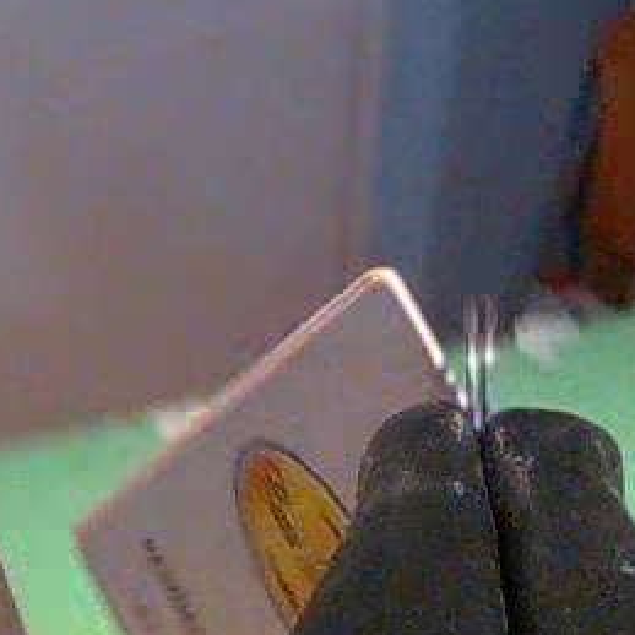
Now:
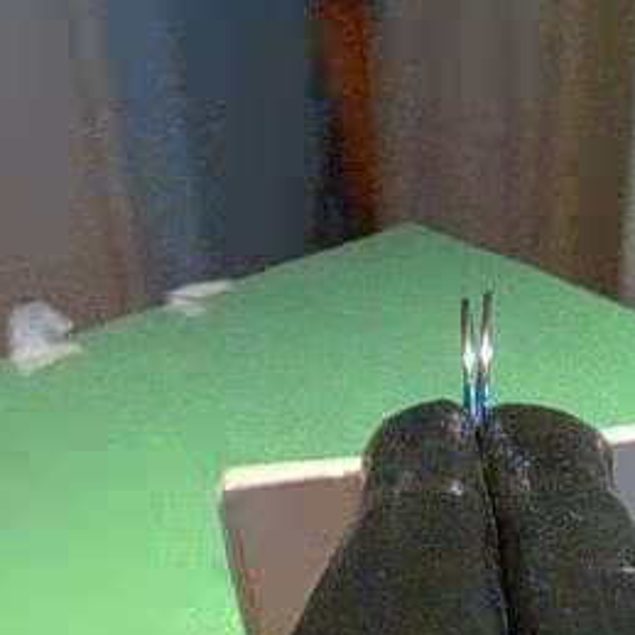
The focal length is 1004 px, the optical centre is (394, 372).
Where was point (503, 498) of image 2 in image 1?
on the gripper
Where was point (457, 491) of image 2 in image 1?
on the gripper
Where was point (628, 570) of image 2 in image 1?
on the gripper
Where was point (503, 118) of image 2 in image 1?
out of view
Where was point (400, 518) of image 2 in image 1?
on the gripper
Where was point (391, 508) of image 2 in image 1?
on the gripper
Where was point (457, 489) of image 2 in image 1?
on the gripper
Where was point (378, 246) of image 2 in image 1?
out of view
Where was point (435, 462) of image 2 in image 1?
on the gripper
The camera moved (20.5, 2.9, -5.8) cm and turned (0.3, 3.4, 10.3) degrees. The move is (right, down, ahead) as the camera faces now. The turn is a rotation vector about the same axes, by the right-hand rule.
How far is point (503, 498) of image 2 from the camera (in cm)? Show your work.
Same point in image 1: it moves with the camera, so can't triangulate
Depth by eye ≈ 8.1 cm
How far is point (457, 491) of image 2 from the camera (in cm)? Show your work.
Same point in image 1: it moves with the camera, so can't triangulate
Depth by eye ≈ 7.9 cm
